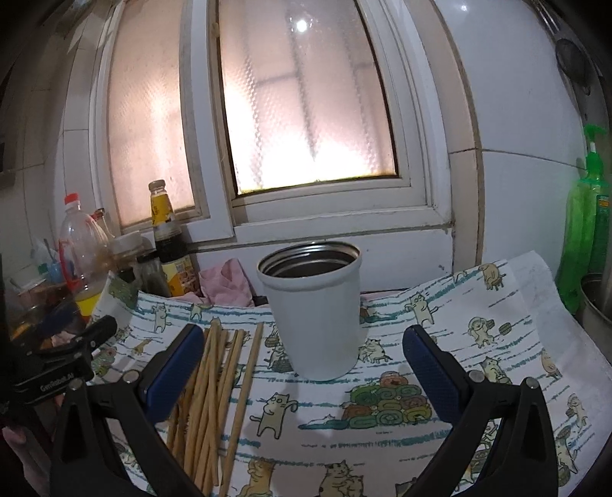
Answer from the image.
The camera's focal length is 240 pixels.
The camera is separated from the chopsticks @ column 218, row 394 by 20 cm.
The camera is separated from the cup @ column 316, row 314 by 17 cm.
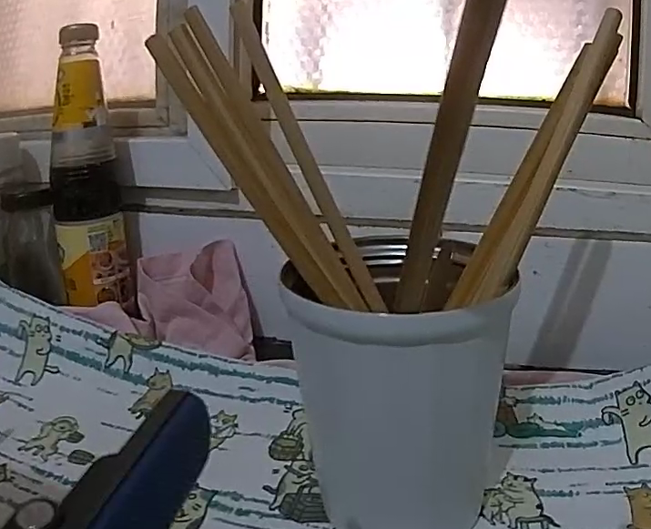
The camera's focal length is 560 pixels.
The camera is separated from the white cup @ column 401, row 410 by 18 cm.
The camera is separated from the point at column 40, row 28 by 49 cm.
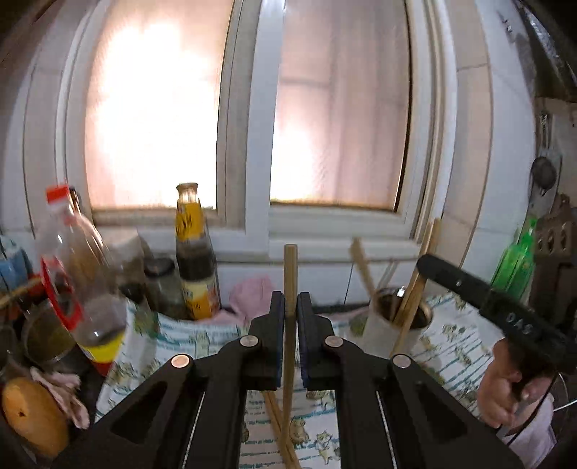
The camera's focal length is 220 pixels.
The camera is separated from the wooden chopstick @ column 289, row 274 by 11 cm.
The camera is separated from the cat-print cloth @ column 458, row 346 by 29 cm.
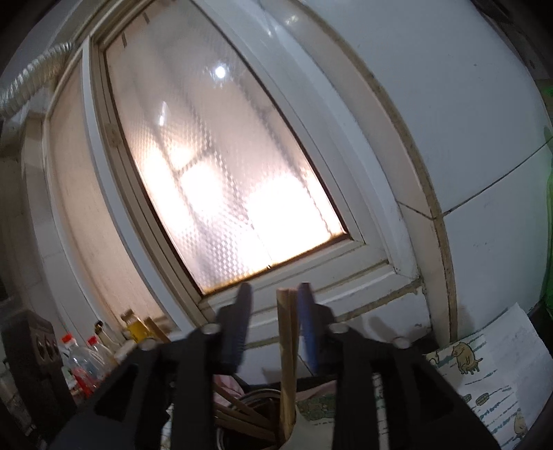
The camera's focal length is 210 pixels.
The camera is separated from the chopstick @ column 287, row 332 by 13 cm.
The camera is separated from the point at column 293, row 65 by 20 cm.
